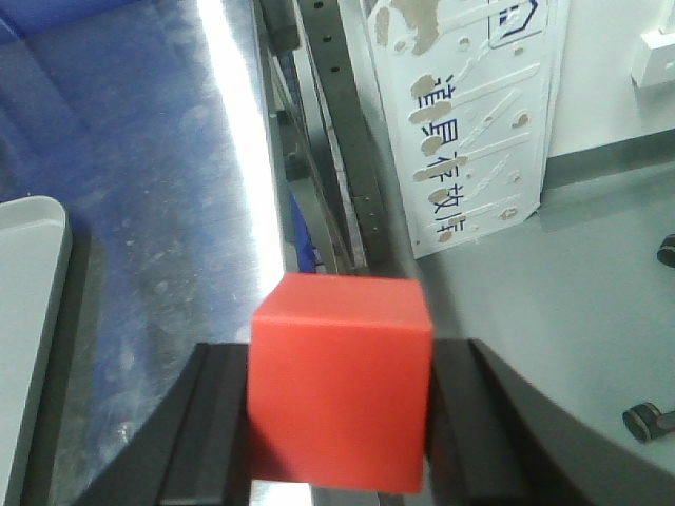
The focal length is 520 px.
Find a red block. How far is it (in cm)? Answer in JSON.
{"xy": [341, 358], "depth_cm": 9.1}
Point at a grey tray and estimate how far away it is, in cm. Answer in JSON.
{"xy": [34, 221], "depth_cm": 35.2}
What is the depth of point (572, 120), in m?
1.03
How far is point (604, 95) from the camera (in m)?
0.99
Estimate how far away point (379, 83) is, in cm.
82.9
